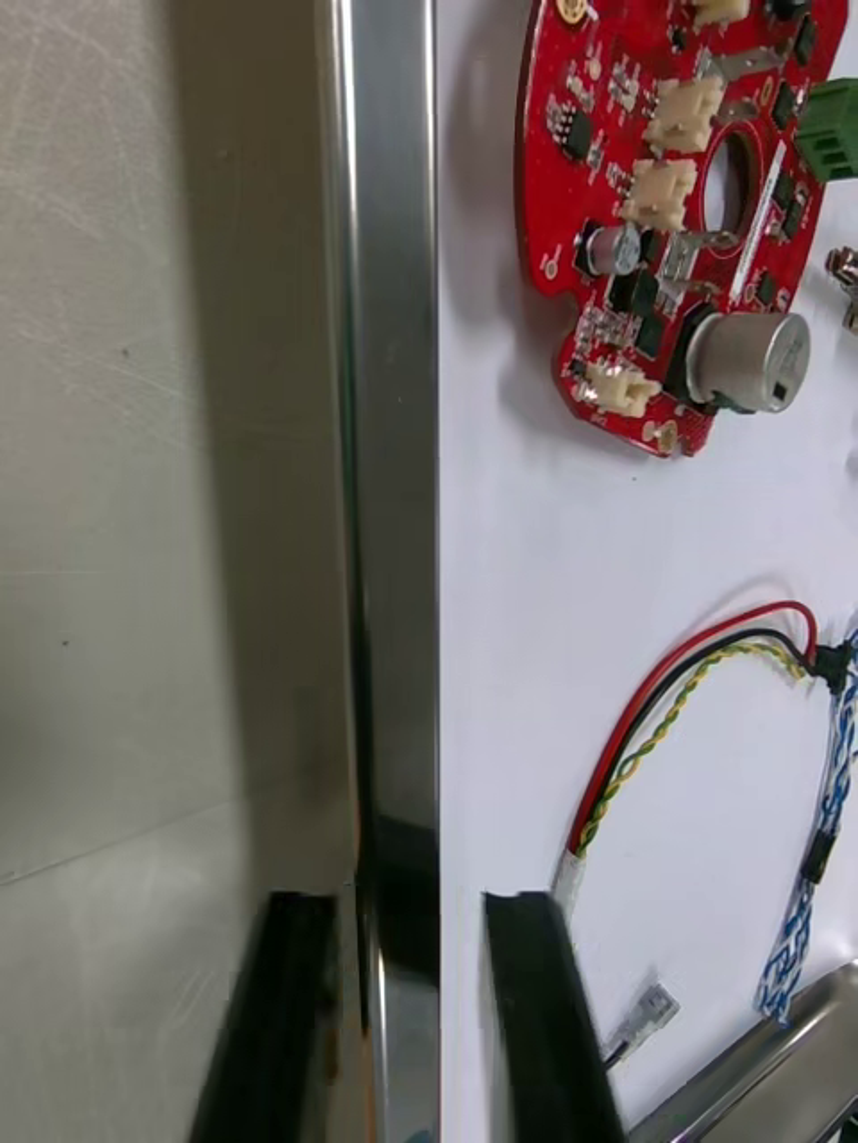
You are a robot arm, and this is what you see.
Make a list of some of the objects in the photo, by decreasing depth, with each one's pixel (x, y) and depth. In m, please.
1. wire cable harness: [783, 968], 0.262 m
2. small metal part: [737, 361], 0.111 m
3. small metal part: [740, 109], 0.111 m
4. small metal part: [755, 61], 0.104 m
5. small metal part: [612, 250], 0.093 m
6. red circuit board: [587, 95], 0.088 m

